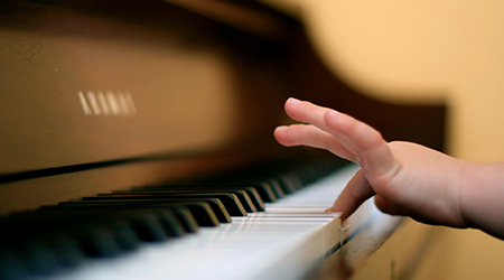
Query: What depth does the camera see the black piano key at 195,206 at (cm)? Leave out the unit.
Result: 37.6
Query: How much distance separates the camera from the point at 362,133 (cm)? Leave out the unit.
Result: 37.2
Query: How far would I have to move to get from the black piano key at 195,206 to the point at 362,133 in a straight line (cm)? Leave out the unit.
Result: 9.4
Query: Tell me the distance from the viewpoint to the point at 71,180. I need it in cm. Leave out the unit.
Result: 40.4
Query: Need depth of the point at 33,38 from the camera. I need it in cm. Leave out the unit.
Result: 39.0
